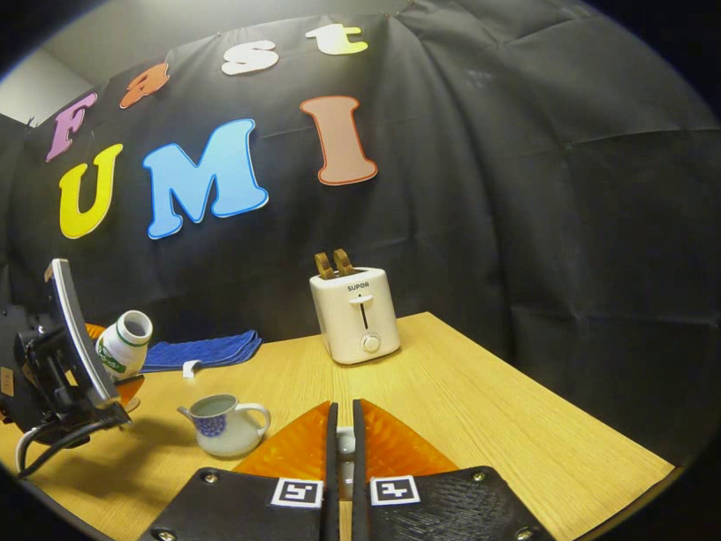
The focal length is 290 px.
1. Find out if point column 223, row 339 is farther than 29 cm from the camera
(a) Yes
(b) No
(a) Yes
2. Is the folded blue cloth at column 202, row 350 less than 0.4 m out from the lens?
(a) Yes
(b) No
(b) No
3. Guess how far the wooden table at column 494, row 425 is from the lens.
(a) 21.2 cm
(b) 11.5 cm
(a) 21.2 cm
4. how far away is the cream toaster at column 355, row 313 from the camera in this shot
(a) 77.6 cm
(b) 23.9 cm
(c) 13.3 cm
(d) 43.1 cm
(d) 43.1 cm
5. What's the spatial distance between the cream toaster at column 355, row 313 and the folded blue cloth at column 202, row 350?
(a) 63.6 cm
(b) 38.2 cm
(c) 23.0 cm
(b) 38.2 cm
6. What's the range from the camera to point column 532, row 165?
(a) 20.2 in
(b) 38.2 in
(a) 20.2 in
